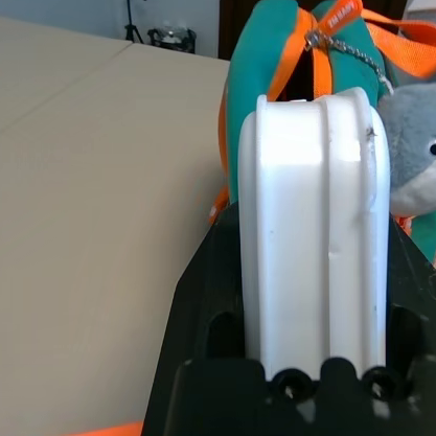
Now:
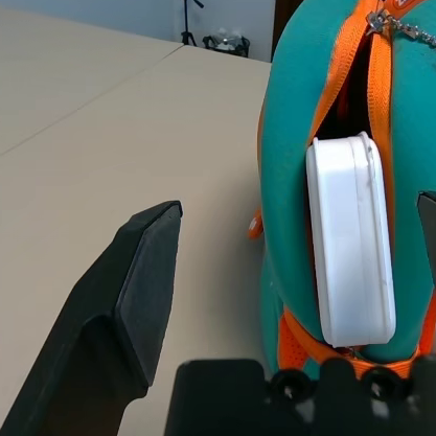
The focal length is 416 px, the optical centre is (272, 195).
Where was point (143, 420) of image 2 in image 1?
[132, 378]
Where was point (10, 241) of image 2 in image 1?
out of view
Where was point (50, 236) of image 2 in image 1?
[26, 231]
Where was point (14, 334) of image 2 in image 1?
[4, 318]
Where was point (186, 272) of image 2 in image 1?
[157, 254]
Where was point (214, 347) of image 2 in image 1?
hidden
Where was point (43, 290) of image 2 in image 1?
[26, 278]
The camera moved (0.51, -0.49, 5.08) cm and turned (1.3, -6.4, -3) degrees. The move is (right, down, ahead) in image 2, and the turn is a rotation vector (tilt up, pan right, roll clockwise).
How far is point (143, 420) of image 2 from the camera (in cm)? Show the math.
Same point in image 1: (132, 378)
Lens distortion: small
Without the rotation = (132, 378) rotated by (-1.3, 6.4, 3) degrees = (172, 377)
Shift in y = 377 − 420 = -43 px
Pixels from centre = 377 − 195 = 182 px
Depth = (focal length × move down − pixels from centre × move ahead) / shift = (416 × (-0.49) − 182 × 5.08) / (-43) = (-203.84 − 924.56) / (-43) = -1128.4 / (-43) = 26.2 cm
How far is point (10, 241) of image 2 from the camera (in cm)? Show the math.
Same point in image 1: out of view, so can't triangulate
Depth by eye ≈ 35.8 cm
